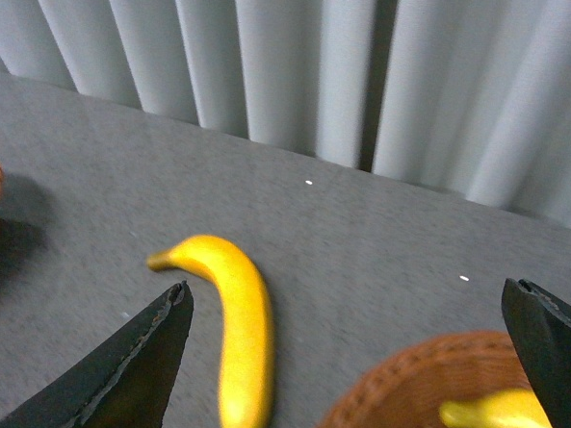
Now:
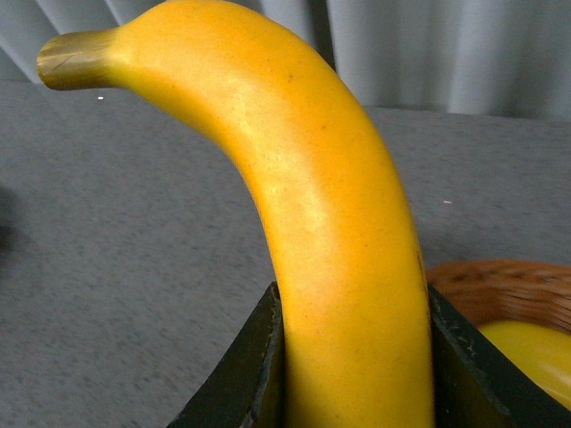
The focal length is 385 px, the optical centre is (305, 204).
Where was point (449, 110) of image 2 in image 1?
[467, 198]
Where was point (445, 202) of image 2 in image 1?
[462, 277]
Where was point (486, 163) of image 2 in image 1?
[498, 250]
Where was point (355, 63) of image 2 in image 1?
[394, 143]
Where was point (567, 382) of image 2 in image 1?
out of view
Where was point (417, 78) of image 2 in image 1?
[442, 165]
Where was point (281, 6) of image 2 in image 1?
[343, 84]
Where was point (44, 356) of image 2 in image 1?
[75, 358]
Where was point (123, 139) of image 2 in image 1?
[166, 164]
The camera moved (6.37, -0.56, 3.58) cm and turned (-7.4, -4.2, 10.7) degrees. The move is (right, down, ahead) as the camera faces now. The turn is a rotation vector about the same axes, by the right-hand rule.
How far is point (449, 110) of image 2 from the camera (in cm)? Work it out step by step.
Match in image 1: (467, 198)
Lens distortion: small
Corrected for the turn = (467, 198) rotated by (7.4, 4.2, -10.7) degrees = (495, 113)
Parallax in x = 495 - 449 = 46 px
Pixels from centre = 495 - 305 = 190 px
Depth = (focal length * move right - pixels from centre * move ahead) / parallax = (385 * 6.37 - 190 * 3.58) / 46 = (2452.45 - 680.2) / 46 = 1772.25 / 46 = 38.5 cm
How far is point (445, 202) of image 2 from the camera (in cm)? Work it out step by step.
Match in image 1: (462, 277)
Lens distortion: small
Corrected for the turn = (462, 277) rotated by (7.4, 4.2, -10.7) degrees = (500, 195)
Parallax in x = 500 - 445 = 55 px
Pixels from centre = 500 - 305 = 195 px
Depth = (focal length * move right - pixels from centre * move ahead) / parallax = (385 * 6.37 - 195 * 3.58) / 55 = (2452.45 - 698.1) / 55 = 1754.35 / 55 = 31.9 cm
